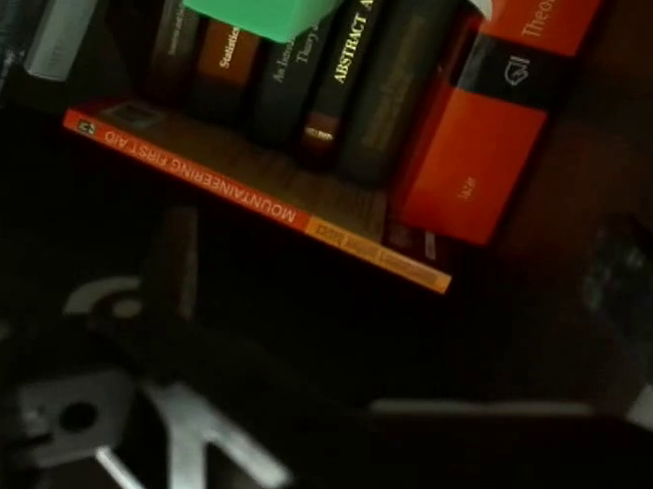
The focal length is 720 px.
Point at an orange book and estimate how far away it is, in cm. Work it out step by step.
Pixel: (498, 80)
Endpoints: (445, 57), (549, 106)
Size in the image = sqrt((549 - 445)^2 + (106 - 57)^2) = 115 px
Physical size: about 5.5 cm
Distance from the camera = focal length * physical size / size in the image = 720 * 5.5 / 115 = 34.4 cm
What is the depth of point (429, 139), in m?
0.36
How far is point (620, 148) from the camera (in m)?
0.29
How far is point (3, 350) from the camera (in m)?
0.10
